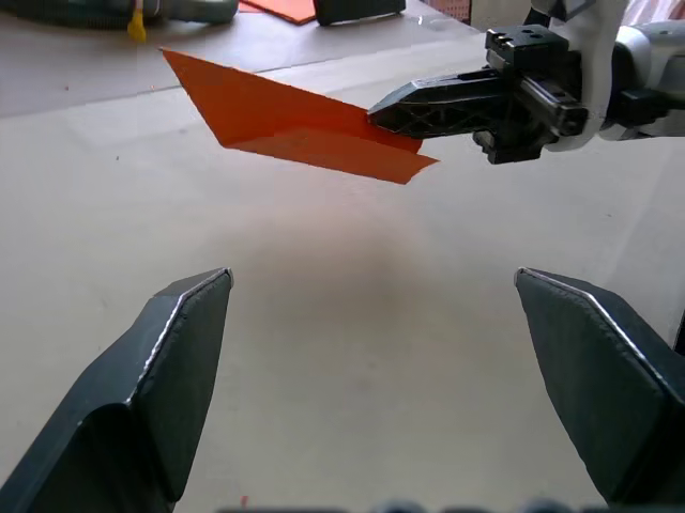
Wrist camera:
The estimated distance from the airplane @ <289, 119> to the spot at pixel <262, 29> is 33.4 cm.
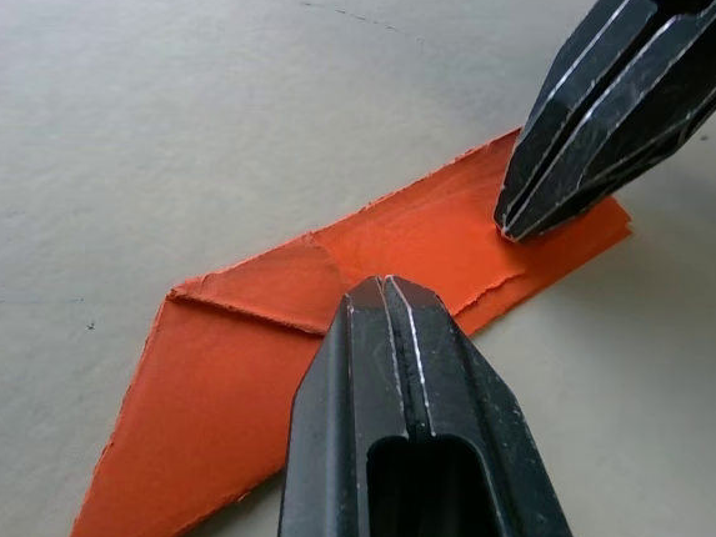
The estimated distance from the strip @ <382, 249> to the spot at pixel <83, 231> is 6.9 cm.
